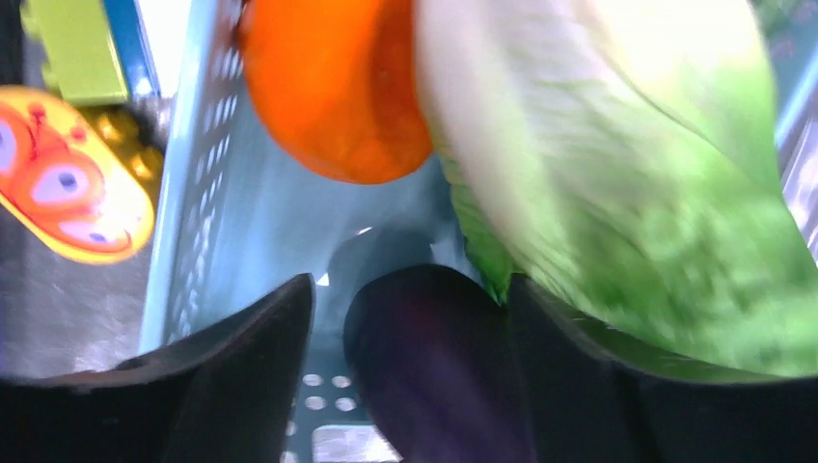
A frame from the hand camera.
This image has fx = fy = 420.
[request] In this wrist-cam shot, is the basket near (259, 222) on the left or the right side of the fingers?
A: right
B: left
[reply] B
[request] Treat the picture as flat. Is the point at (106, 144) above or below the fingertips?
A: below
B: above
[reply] B
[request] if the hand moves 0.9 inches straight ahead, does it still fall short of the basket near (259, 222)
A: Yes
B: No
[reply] A
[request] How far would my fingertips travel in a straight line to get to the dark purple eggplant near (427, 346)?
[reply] 1.0 inches
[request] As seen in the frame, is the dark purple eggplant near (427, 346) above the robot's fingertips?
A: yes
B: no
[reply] B
